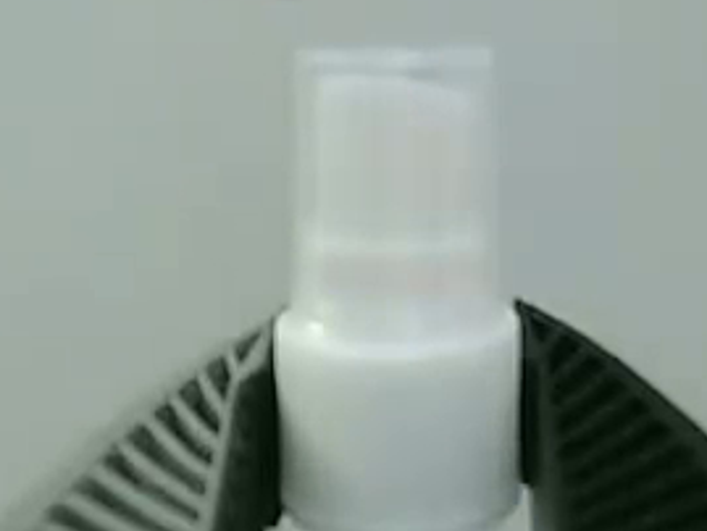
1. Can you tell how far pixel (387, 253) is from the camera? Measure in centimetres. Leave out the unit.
12
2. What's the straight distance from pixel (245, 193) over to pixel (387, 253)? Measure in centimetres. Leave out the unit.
46
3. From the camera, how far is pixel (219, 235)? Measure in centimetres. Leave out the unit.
57
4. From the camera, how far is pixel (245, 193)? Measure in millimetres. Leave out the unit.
575
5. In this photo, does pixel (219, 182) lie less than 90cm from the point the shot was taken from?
yep
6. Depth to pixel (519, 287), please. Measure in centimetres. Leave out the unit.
66
